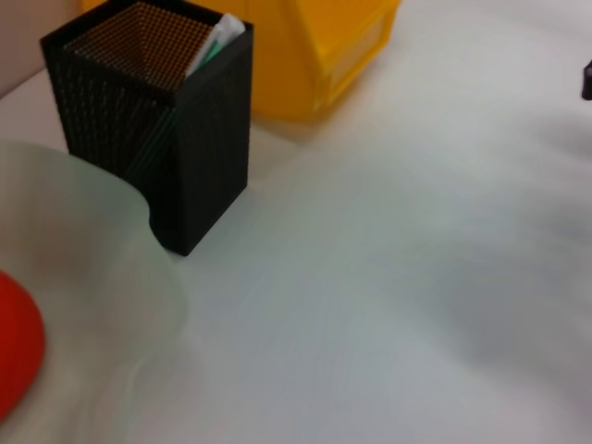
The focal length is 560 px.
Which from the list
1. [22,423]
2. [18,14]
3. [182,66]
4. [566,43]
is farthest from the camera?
[566,43]

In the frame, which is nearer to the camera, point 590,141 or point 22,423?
point 22,423

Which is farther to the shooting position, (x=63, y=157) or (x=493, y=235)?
(x=493, y=235)

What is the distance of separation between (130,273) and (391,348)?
134 mm

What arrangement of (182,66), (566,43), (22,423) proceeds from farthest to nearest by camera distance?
(566,43) → (182,66) → (22,423)

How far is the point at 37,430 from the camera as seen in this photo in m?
0.243

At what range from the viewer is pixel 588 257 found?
34.4 centimetres

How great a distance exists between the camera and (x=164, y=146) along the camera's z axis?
26.0cm

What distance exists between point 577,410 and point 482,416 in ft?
0.160

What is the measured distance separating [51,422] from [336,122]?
27.0cm

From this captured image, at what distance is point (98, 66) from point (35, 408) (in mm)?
152

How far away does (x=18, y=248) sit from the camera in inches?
11.52

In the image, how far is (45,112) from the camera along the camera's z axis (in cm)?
39.2

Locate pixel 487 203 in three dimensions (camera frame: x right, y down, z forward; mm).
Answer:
(128, -14, 369)

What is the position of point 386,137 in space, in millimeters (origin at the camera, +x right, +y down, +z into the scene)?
(70, -63, 407)

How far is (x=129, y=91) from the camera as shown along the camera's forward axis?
0.807 feet

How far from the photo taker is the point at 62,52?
25.0cm

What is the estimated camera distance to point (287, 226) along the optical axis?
0.338 metres

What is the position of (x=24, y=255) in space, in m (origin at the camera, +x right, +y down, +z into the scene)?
(-0.137, 0.016, 0.293)

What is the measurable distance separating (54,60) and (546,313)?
0.919 ft

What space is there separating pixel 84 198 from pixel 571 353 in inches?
10.17

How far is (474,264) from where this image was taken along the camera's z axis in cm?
33.2
